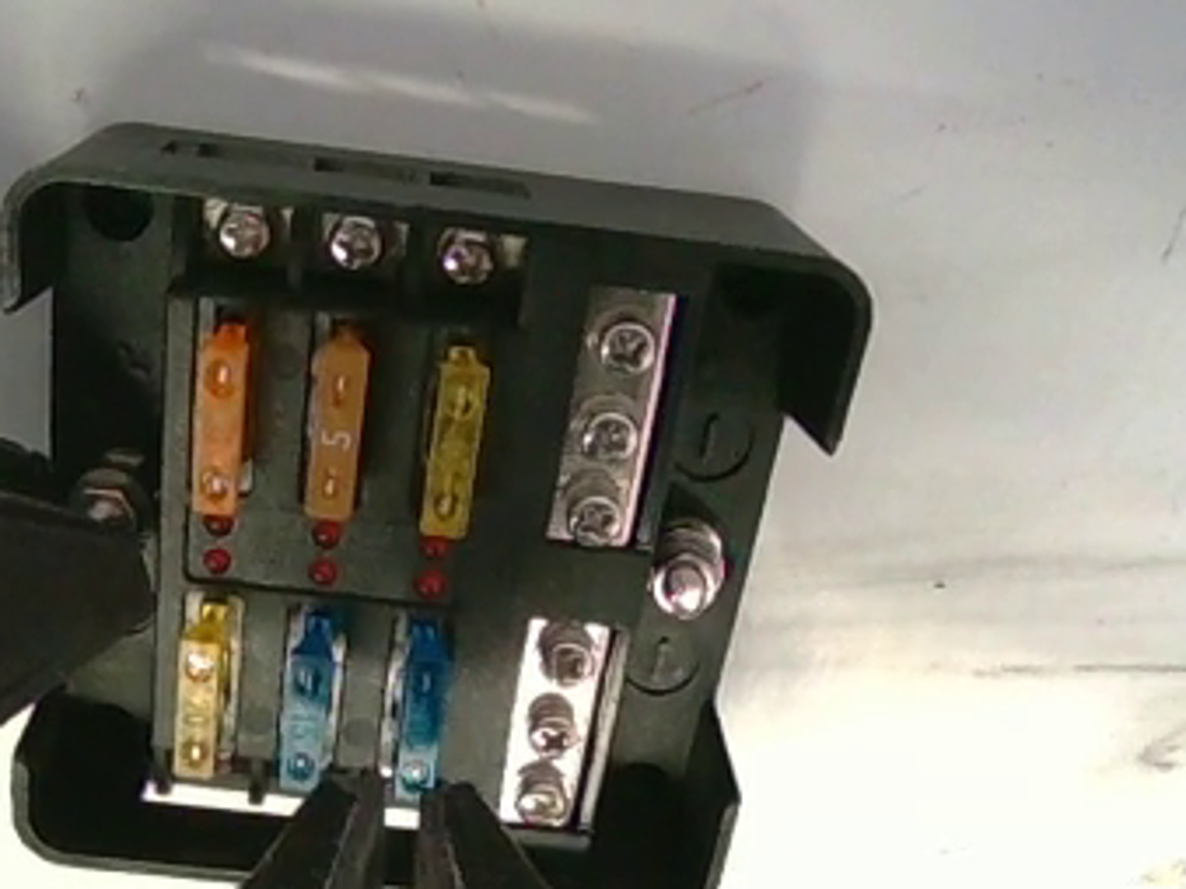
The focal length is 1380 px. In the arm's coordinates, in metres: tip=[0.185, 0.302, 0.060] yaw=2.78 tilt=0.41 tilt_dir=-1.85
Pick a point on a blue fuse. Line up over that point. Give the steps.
Blue fuse: at (425, 677)
Spot straight below the gripper: (383, 703)
Error right in the picture ≈ 0.005 m
Error up in the picture ≈ 0.004 m
Picture right, in the arm's axes = (cos(yaw), sin(yaw)) = (cos(2.78), sin(2.78)) = (-0.935, 0.354)
Picture up, in the arm's axes = (-sin(yaw), cos(yaw)) = (-0.354, -0.935)
Move = error right × picture right + error up × picture up = 0.005 × (-0.935, 0.354) + 0.004 × (-0.354, -0.935) = (-0.006, -0.002) m
Goal = tip + move = (0.185, 0.302) + (-0.006, -0.002) = (0.179, 0.300) m
Length of the move = √((-0.006)² + (-0.002)²) = 0.006 m
Already lined up (within 0.02 m)? 0.006 < 0.02, so yes
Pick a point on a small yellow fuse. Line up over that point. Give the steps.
Small yellow fuse: at (463, 386)
Spot straight below the gripper: (383, 703)
Error right in the picture ≈ 0.009 m
Error up in the picture ≈ 0.041 m
Picture right, in the arm's axes = (cos(yaw), sin(yaw)) = (cos(2.78), sin(2.78)) = (-0.935, 0.354)
Picture up, in the arm's axes = (-sin(yaw), cos(yaw)) = (-0.354, -0.935)
Move = error right × picture right + error up × picture up = 0.009 × (-0.935, 0.354) + 0.041 × (-0.354, -0.935) = (-0.023, -0.035) m
Goal = tip + move = (0.185, 0.302) + (-0.023, -0.035) = (0.162, 0.267) m
Length of the move = √((-0.023)² + (-0.035)²) = 0.042 m
Already lined up (within 0.02 m)? 0.042 ≥ 0.02, so no
